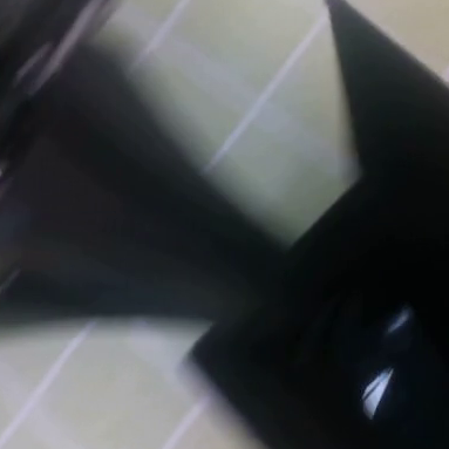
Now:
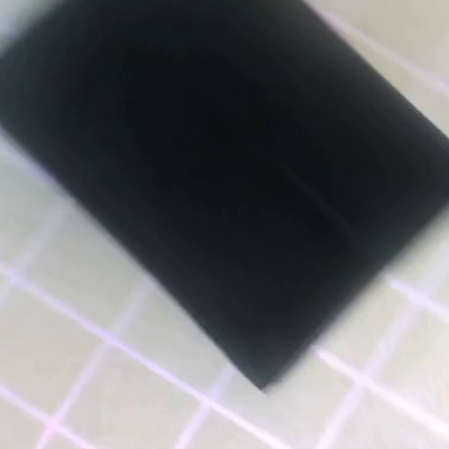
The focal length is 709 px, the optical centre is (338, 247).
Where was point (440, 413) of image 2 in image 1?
out of view
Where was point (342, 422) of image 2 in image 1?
out of view
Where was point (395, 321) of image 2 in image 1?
out of view
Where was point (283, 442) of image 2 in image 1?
out of view
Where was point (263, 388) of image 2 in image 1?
out of view
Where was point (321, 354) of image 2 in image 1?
out of view
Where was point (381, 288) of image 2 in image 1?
out of view
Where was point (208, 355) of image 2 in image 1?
out of view
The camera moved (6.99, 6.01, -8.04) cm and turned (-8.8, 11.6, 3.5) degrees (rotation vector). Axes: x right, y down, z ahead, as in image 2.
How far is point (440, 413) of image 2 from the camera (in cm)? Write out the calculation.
In image 1: out of view, so can't triangulate
Estimated depth ≈ 28.9 cm
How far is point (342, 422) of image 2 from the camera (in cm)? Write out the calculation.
In image 1: out of view, so can't triangulate
Estimated depth ≈ 29.0 cm
